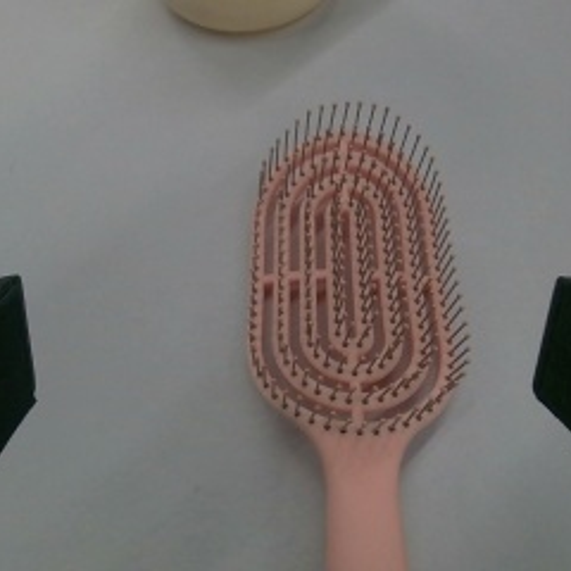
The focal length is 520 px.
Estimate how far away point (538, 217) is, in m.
0.21
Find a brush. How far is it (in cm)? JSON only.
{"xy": [355, 286], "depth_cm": 19.0}
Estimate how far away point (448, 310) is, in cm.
18.9
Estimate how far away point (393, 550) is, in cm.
14.4
